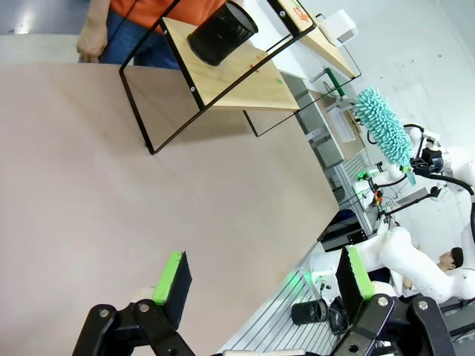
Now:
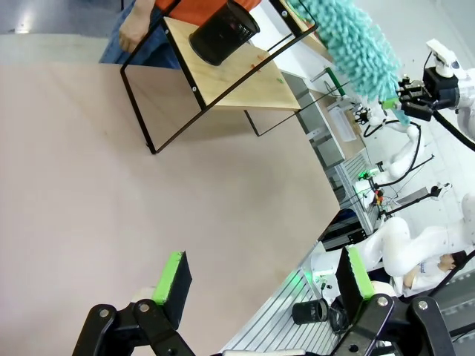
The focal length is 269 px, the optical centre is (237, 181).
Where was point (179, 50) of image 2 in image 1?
[178, 51]
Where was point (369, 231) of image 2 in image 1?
[368, 232]
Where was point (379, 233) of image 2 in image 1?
[379, 235]
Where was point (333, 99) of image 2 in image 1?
[332, 99]
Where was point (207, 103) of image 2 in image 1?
[205, 103]
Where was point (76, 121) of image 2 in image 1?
[74, 121]
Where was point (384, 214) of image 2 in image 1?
[383, 215]
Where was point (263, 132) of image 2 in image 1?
[262, 132]
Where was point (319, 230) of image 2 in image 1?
[318, 231]
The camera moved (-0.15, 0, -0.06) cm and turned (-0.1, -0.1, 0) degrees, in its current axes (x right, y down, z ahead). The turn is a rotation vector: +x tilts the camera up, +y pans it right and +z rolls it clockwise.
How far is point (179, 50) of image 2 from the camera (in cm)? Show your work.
In image 1: (178, 51)
Lens distortion: too large to triangulate
Depth by eye ≈ 39.5 cm
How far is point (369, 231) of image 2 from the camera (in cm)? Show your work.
In image 1: (368, 232)
Lens distortion: too large to triangulate
Depth by eye ≈ 194.6 cm
